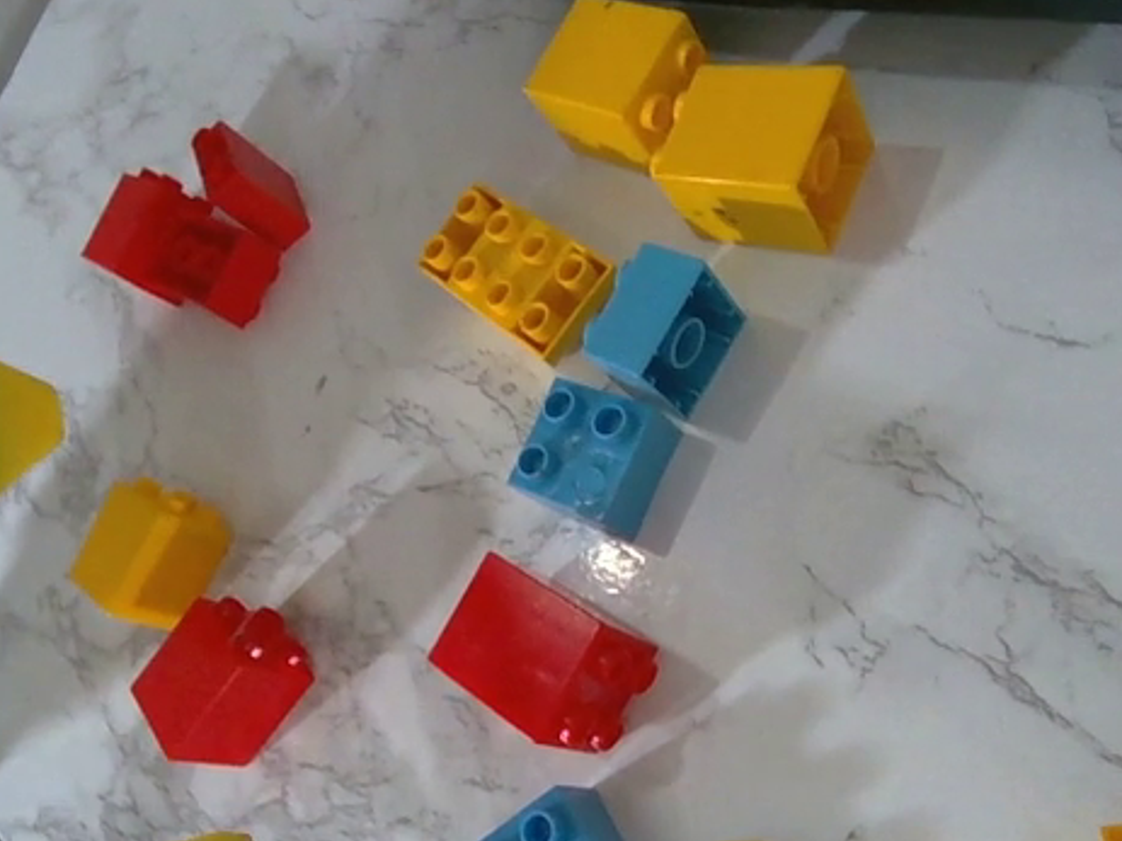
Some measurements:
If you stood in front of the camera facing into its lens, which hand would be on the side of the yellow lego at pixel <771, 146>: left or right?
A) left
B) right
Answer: A
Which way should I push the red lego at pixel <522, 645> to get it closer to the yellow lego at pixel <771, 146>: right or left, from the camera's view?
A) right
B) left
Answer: A
